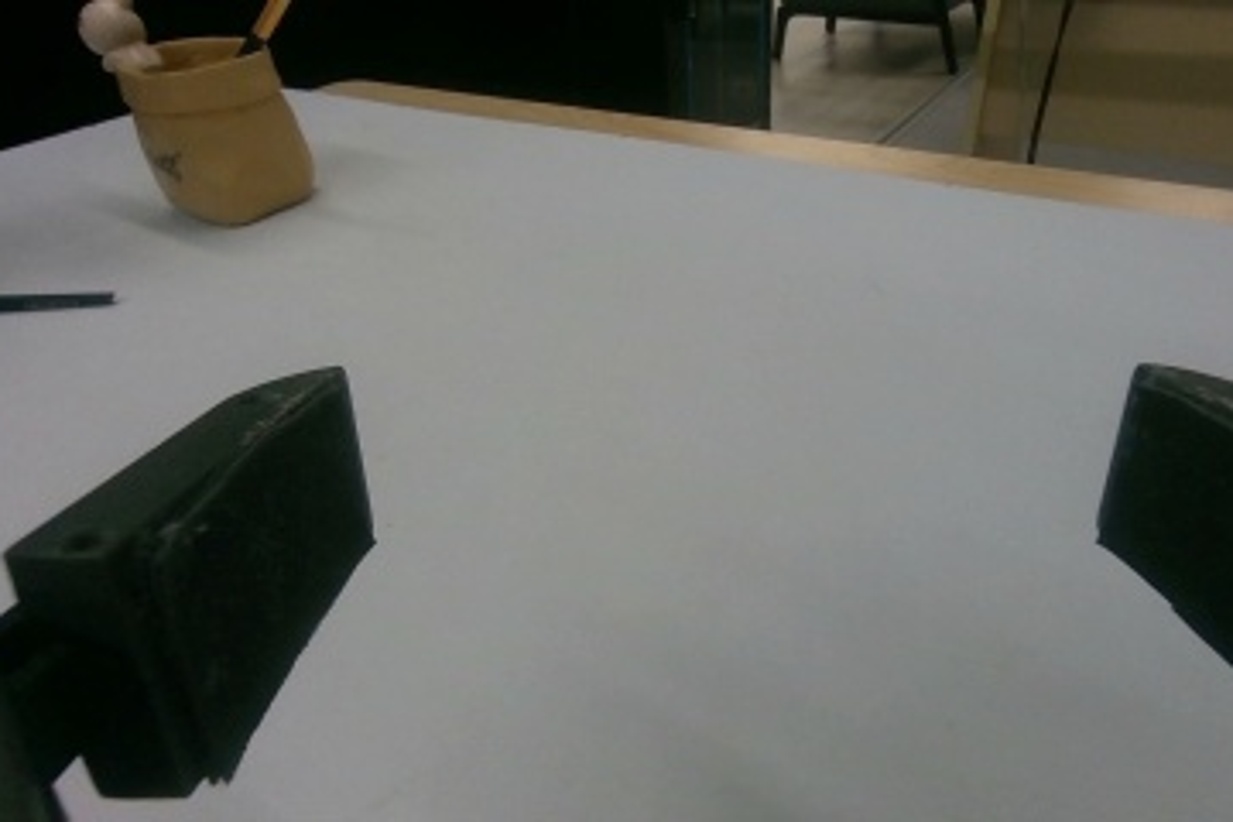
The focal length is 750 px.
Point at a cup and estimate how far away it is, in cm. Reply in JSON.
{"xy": [220, 131], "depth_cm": 36.4}
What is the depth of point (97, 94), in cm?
104.4
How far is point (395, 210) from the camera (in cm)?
39.6
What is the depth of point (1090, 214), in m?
0.343
